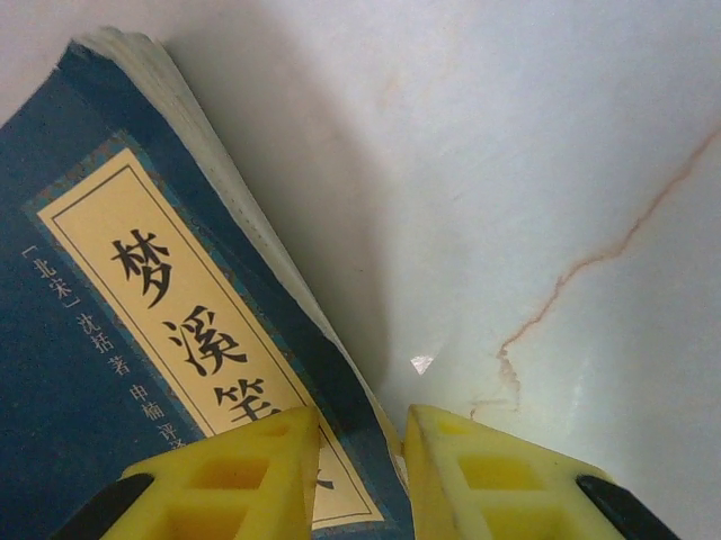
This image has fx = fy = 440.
**Question:** Find the depth of the point at (528, 221). (in inches) Roughly is fine. Write numbers in words.
**Answer:** three inches

**Question:** What depth would a depth sensor at the camera report for the point at (185, 350)? (in inches) Roughly is fine. Write numbers in words.
**Answer:** three inches

**Question:** I want to know how far the point at (215, 361) is from the camera. (in inches) Roughly is fine. Write numbers in words.
**Answer:** three inches

**Question:** what depth is the point at (249, 42) at
(in inches) Roughly is fine. Write numbers in words.
**Answer:** three inches

**Question:** From this vantage point, how far off is the point at (700, 430)? (in inches) Roughly is fine. Write numbers in words.
**Answer:** three inches

**Question:** How much is the distance from the point at (249, 42) to the point at (657, 251)? (in inches) Roughly is fine. Write numbers in words.
**Answer:** three inches

